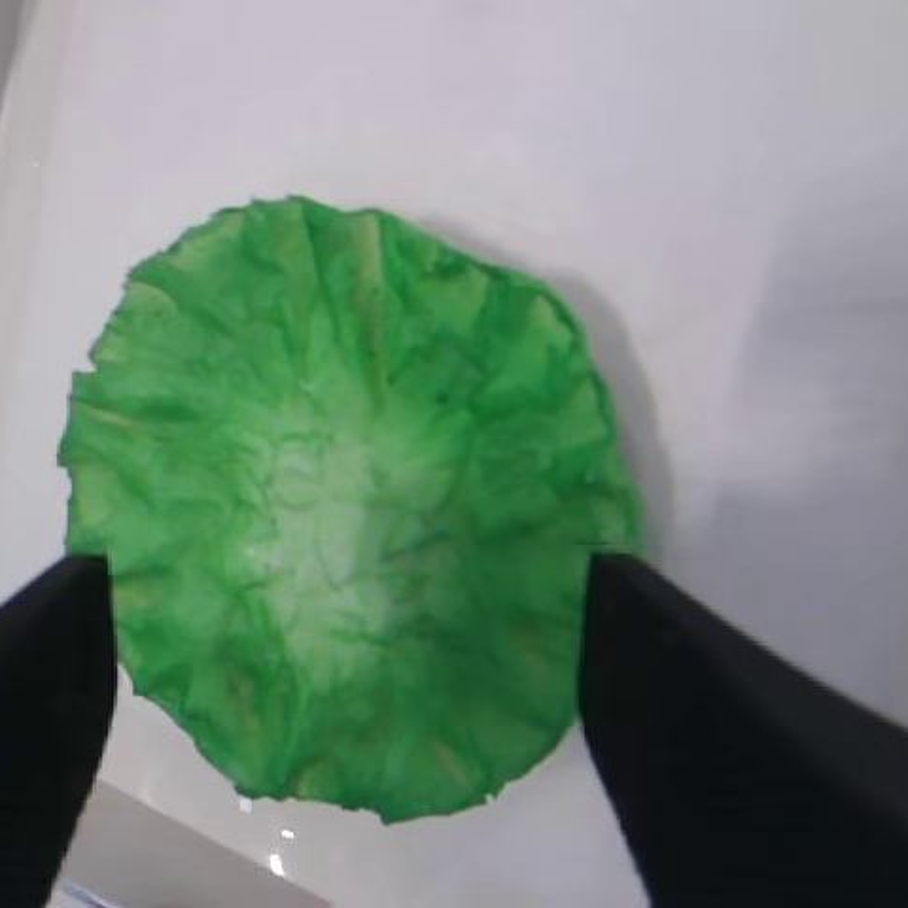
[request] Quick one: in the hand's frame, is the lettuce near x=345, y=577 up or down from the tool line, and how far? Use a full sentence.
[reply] For the arm to point straight at the lettuce near x=345, y=577, its up/down shift in the tool frame is 2.8 cm down.
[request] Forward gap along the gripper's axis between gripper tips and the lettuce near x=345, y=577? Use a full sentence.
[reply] Along where the gripper points, the separation between its tips and the lettuce near x=345, y=577 is 5.5 cm.
